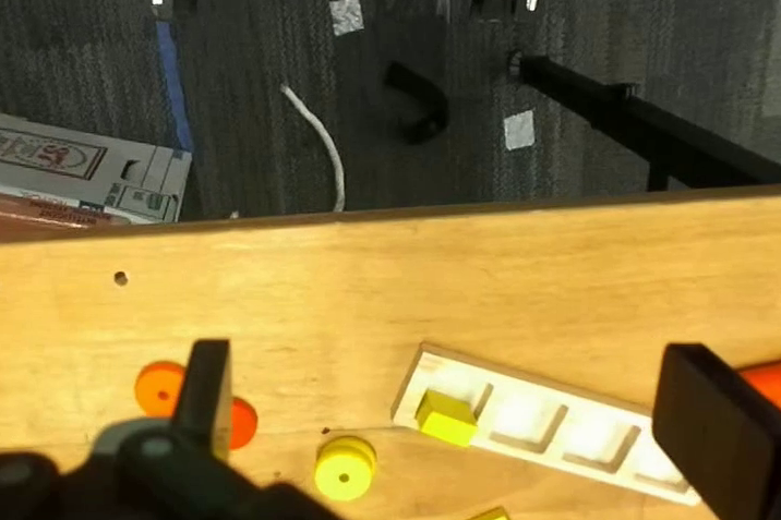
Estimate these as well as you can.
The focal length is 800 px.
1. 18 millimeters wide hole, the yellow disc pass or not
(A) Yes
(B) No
(B)
